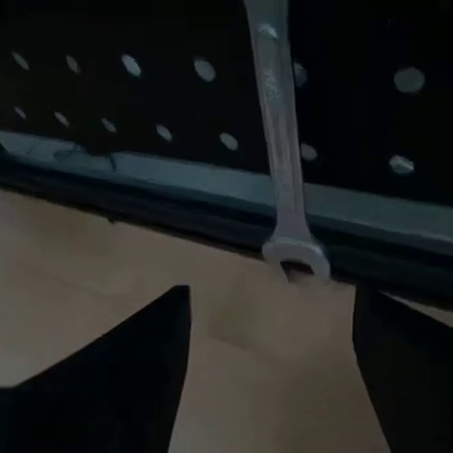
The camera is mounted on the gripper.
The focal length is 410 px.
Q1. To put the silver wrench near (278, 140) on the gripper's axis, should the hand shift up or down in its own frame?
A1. up

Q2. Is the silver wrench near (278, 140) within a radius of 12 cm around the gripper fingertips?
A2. yes

